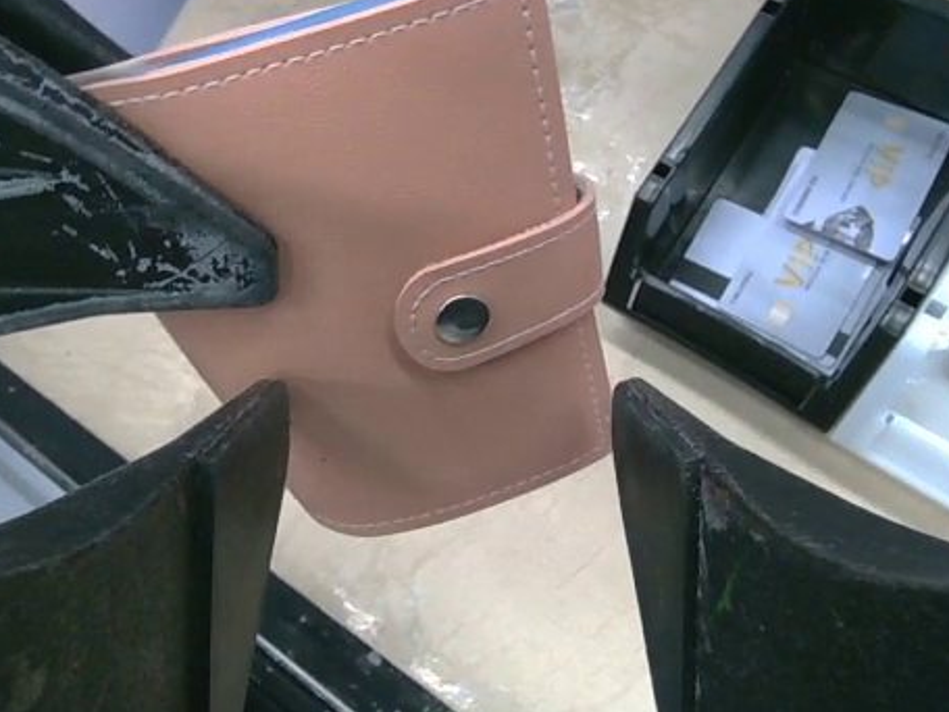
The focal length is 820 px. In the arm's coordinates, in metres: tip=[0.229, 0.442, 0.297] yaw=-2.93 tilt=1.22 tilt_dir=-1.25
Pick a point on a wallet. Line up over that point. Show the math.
Wallet: pixel (390, 134)
Where the gripper would land: (462, 405)
Offset right in the image ≈ 0.001 m
Offset up in the image ≈ 0.036 m
Image right, in the arm's axes = (cos(yaw), sin(yaw)) = (cos(-2.93), sin(-2.93)) = (-0.978, -0.210)
Image up, in the arm's axes = (-sin(yaw), cos(yaw)) = (0.210, -0.978)
Move = offset right * image right + offset up * image up = 0.001 * (-0.978, -0.210) + 0.036 * (0.210, -0.978) = (0.007, -0.035) m
New position = tip + move = (0.229, 0.442) + (0.007, -0.035) = (0.236, 0.407) m
Length of the move = sqrt(0.007^2 + (-0.035)^2) = 0.036 m
Lined up before the move (within 0.02 m)? 0.036 >= 0.02, so no
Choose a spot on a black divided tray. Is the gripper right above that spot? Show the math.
Black divided tray: pixel (839, 28)
Where the gripper would land: (462, 405)
Offset right in the image ≈ 0.124 m
Offset up in the image ≈ 0.215 m
Image right, in the arm's axes = (cos(yaw), sin(yaw)) = (cos(-2.93), sin(-2.93)) = (-0.978, -0.210)
Image up, in the arm's axes = (-sin(yaw), cos(yaw)) = (0.210, -0.978)
Move = offset right * image right + offset up * image up = 0.124 * (-0.978, -0.210) + 0.215 * (0.210, -0.978) = (-0.076, -0.236) m
New position = tip + move = (0.229, 0.442) + (-0.076, -0.236) = (0.153, 0.206) m
Length of the move = sqrt((-0.076)^2 + (-0.236)^2) = 0.248 m
Lined up (within 0.02 m)? 0.248 >= 0.02, so no
